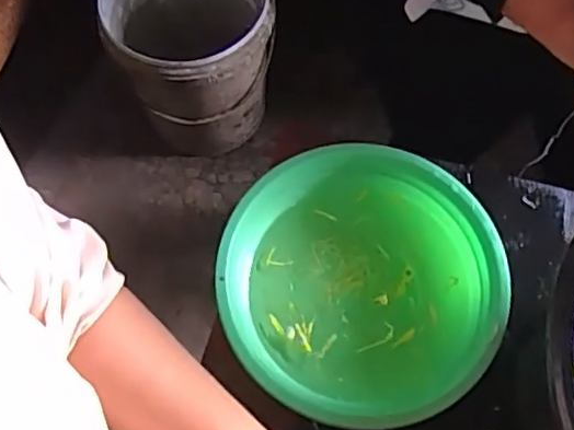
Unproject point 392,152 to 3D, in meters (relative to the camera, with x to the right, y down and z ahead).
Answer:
(0.093, -0.055, 0.578)

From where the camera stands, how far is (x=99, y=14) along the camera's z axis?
1.122 meters

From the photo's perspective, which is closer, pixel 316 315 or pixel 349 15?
pixel 316 315

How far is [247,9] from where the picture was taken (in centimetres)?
131.5

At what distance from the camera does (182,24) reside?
140.0 centimetres

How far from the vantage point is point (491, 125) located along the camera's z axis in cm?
130.0

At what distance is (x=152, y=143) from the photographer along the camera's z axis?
4.543 feet

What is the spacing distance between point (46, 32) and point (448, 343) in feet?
3.477

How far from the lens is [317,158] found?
58.0 cm

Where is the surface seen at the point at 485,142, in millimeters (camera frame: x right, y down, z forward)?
(402, -147, 1332)

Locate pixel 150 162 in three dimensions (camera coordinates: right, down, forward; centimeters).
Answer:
(-29.0, -11.2, 138.7)

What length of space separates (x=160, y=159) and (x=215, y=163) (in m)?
0.117

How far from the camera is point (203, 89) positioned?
3.776ft

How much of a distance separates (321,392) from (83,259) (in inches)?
10.26

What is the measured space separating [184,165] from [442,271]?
0.892m

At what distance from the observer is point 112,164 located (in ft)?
4.533

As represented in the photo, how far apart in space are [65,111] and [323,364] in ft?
3.278

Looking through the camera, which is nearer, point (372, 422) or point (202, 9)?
point (372, 422)

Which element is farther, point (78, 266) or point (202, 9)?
point (202, 9)

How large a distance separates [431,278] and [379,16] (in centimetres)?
78.7

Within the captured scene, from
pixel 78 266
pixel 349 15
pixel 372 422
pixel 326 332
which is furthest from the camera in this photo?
pixel 349 15

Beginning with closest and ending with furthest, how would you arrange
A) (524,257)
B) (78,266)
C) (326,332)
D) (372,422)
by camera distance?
1. (78,266)
2. (372,422)
3. (326,332)
4. (524,257)

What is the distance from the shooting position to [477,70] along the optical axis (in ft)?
4.061
